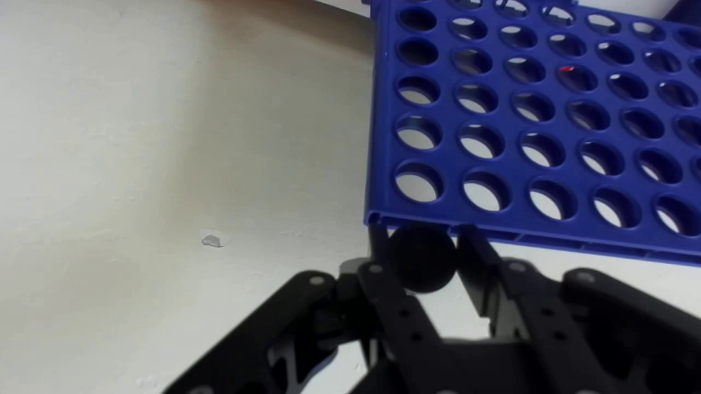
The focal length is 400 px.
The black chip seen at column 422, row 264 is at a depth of 16.9 centimeters.
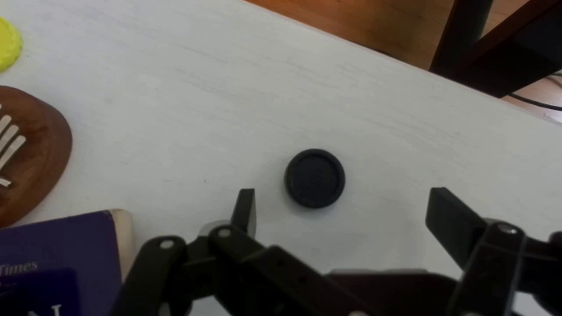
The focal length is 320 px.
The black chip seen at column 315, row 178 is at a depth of 16.7 centimeters.
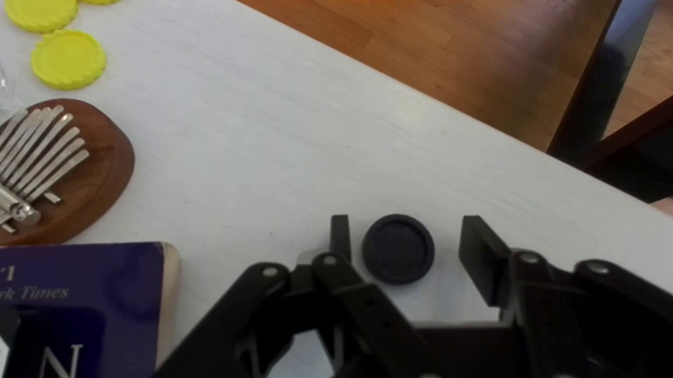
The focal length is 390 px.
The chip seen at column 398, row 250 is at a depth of 16.9 centimeters.
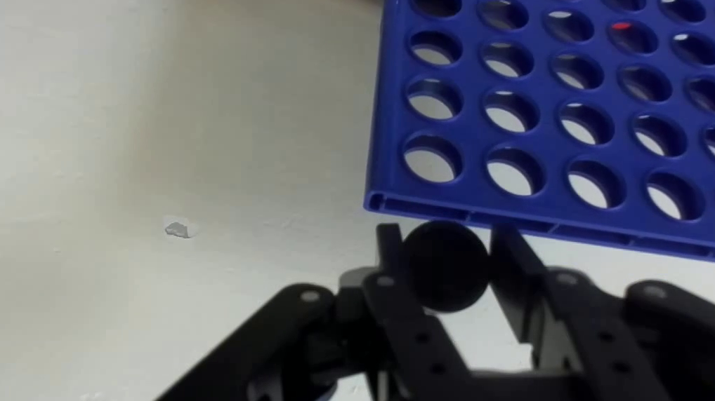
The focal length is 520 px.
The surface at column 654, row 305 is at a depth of 11.5 centimeters.
